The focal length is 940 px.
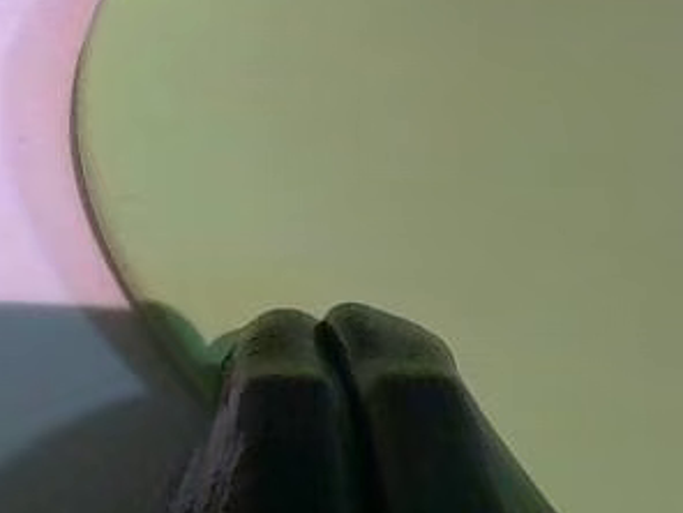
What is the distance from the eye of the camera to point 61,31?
0.470 ft

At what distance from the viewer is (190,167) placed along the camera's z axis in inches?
5.03

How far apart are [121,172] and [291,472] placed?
71mm

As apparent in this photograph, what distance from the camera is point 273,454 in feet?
0.222

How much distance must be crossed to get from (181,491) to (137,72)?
0.085m

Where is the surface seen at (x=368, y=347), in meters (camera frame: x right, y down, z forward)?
(0.002, 0.008, 0.084)

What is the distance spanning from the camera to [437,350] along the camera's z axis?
8.7 cm

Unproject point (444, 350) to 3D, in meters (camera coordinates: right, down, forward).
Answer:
(0.010, 0.009, 0.088)

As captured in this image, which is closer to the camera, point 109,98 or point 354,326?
point 354,326

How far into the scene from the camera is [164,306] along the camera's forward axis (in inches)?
4.47

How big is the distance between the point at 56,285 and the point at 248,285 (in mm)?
24

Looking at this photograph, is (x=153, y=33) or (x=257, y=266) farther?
(x=153, y=33)

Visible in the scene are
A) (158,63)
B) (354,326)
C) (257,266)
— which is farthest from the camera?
(158,63)

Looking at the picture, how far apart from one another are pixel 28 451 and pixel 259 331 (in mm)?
29

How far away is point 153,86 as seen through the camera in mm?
138

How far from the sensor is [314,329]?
0.096 m

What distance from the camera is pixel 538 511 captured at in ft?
0.228

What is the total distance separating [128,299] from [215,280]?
1.1 centimetres

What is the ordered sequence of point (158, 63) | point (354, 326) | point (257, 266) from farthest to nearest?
point (158, 63), point (257, 266), point (354, 326)

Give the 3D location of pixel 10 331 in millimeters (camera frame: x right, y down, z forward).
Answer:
(-39, 9, 106)

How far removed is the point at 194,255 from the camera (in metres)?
0.118

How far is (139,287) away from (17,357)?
1.8cm
